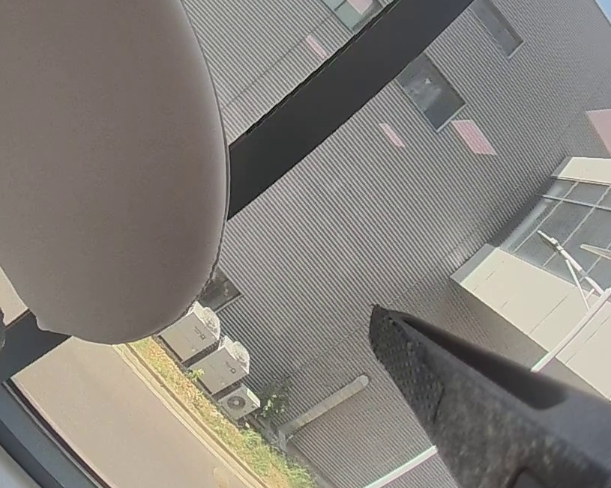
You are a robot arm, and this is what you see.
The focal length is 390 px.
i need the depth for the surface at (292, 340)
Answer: 775 millimetres
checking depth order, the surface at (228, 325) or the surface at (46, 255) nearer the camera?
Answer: the surface at (46, 255)
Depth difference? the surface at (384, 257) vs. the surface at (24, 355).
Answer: 287 millimetres
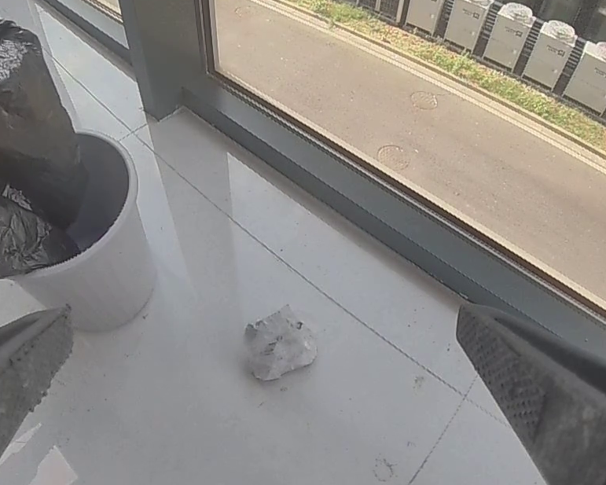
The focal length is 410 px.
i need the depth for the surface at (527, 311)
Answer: 608 millimetres
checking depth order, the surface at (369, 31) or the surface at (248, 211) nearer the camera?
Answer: the surface at (369, 31)
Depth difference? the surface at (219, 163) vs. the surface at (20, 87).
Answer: 495 millimetres
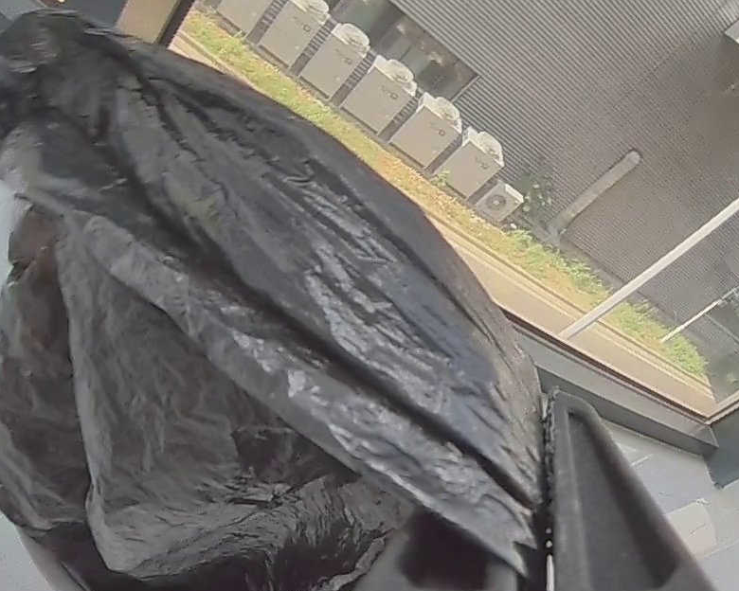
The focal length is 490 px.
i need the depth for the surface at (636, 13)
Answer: 481 millimetres
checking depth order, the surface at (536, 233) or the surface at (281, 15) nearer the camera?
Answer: the surface at (281, 15)
